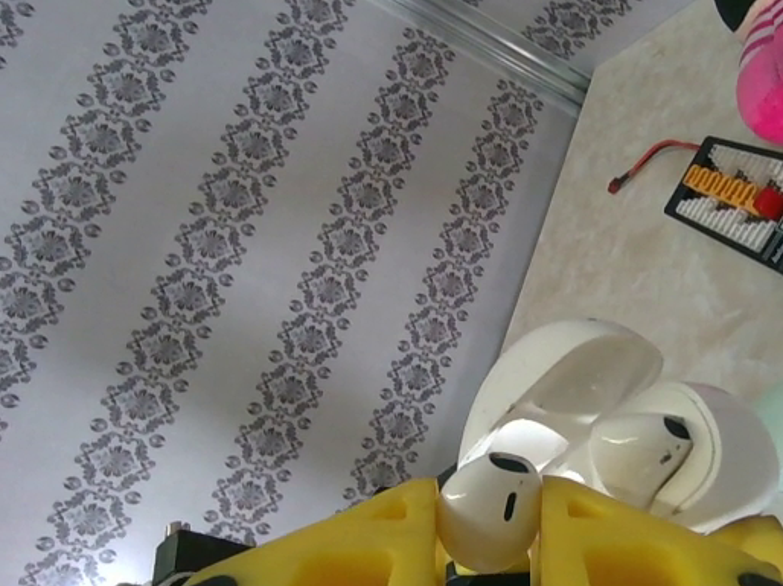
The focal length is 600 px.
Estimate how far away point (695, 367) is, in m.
0.402
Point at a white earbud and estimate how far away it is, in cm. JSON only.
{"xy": [489, 501], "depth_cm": 8.0}
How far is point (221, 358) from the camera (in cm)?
64.0
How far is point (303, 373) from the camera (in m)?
0.671
